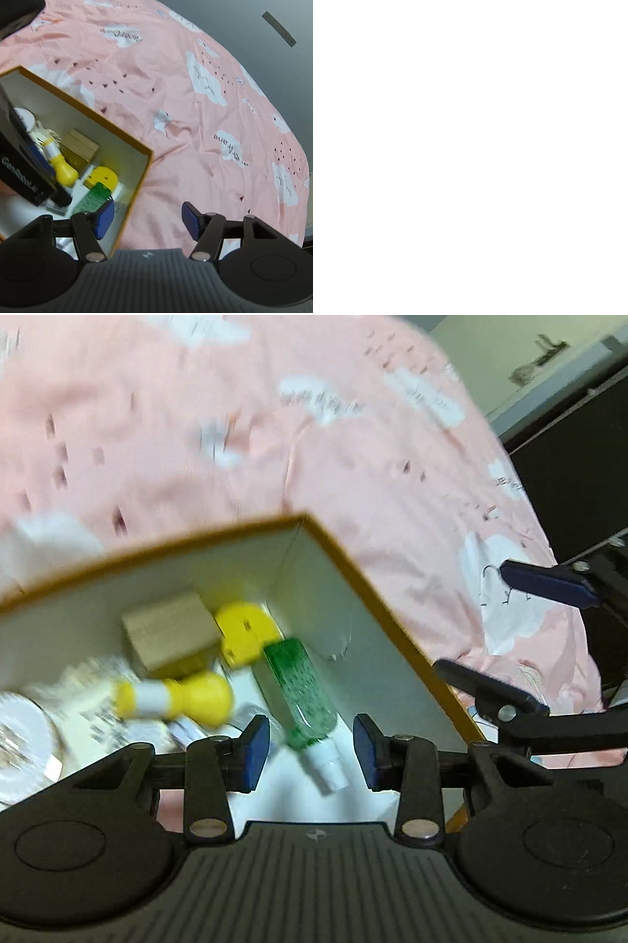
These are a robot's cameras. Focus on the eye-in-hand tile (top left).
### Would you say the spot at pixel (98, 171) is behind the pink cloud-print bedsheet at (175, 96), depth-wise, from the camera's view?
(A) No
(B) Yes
(A) No

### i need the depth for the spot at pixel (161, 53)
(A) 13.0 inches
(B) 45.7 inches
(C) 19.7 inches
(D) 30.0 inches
(C) 19.7 inches

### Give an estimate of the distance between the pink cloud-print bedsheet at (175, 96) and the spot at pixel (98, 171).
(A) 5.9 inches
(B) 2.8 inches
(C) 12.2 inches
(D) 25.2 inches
(C) 12.2 inches

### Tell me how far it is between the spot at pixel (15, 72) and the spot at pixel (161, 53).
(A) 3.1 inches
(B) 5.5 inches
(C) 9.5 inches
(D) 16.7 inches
(D) 16.7 inches

